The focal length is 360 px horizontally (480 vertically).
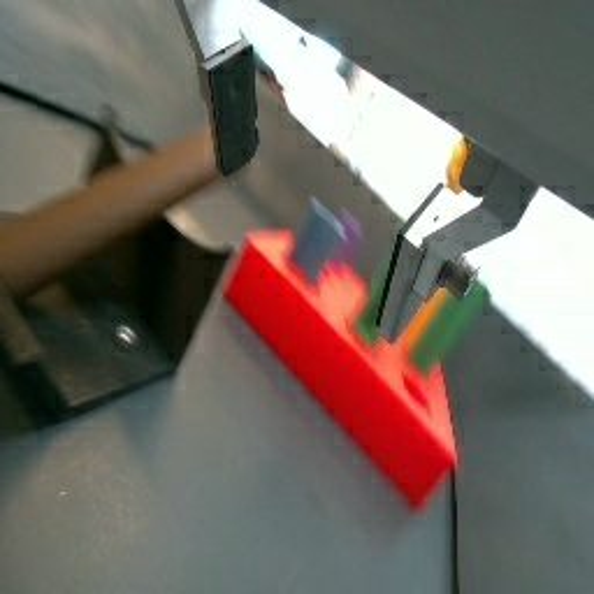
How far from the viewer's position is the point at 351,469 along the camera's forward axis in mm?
287

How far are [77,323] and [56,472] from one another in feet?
0.23

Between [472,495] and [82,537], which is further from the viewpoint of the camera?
[472,495]

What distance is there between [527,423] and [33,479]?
1.728 ft

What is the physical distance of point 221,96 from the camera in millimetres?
146

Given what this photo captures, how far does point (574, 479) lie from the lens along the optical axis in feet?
1.11

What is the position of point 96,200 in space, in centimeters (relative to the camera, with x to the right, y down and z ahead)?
(-10.2, -3.8, 18.8)

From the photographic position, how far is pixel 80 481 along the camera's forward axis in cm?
15.0

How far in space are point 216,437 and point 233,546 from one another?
53 mm

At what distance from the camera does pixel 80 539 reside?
0.14 meters

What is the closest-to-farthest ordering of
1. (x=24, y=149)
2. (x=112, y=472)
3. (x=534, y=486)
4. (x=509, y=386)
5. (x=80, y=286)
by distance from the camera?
1. (x=112, y=472)
2. (x=80, y=286)
3. (x=24, y=149)
4. (x=534, y=486)
5. (x=509, y=386)

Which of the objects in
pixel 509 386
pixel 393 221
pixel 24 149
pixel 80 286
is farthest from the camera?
pixel 393 221

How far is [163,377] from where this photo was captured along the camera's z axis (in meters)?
0.22

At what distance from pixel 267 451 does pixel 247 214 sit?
399 mm

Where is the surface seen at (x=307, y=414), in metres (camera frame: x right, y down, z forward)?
(0.014, 0.073, 0.301)

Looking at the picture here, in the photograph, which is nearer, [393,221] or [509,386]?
[509,386]

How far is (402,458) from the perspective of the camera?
307 millimetres

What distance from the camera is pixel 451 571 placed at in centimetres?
27.9

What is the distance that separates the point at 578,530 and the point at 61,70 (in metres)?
0.58

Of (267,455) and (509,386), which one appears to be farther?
(509,386)

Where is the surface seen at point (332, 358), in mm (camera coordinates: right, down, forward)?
(38, 41, 320)

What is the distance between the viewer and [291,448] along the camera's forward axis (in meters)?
0.26

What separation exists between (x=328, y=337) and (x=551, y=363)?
15.74 inches
